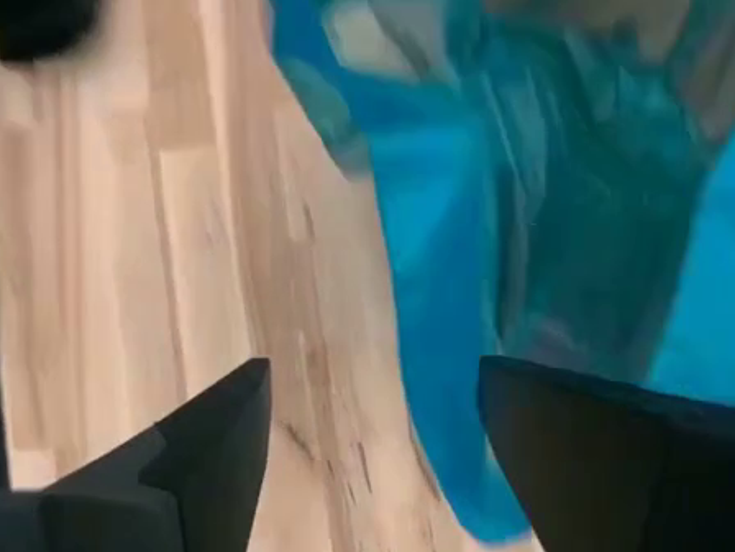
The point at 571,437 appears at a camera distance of 7.2 centimetres.
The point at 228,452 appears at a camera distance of 7.7 centimetres.
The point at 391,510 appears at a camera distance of 36.6 centimetres.
